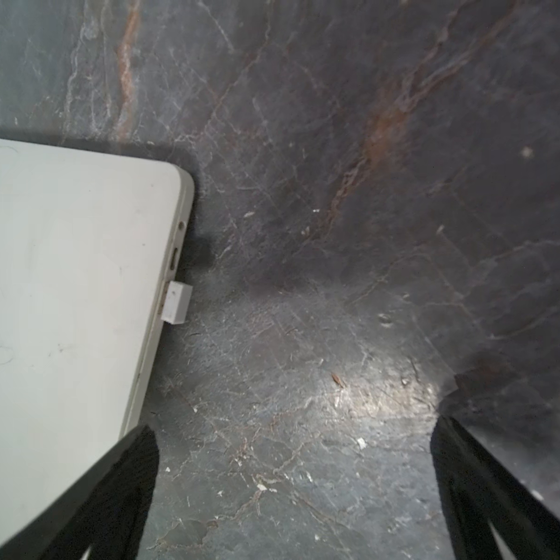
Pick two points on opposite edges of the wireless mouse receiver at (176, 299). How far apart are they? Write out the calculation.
Real size ≈ 1.7 cm
Endpoints: (171, 323), (181, 282)
Size in pixels = sqrt((181 - 171)^2 + (323 - 282)^2) = 42 px
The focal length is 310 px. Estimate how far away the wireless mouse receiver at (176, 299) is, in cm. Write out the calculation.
Depth = focal length * real size / size in pixels = 310 * 1.7 / 42 = 12.5 cm
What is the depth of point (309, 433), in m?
0.131
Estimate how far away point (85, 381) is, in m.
0.131
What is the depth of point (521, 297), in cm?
8.5
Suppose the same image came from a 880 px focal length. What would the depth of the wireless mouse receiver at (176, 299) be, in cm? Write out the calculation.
Depth = focal length * real size / size in pixels = 880 * 1.7 / 42 = 35.6 cm
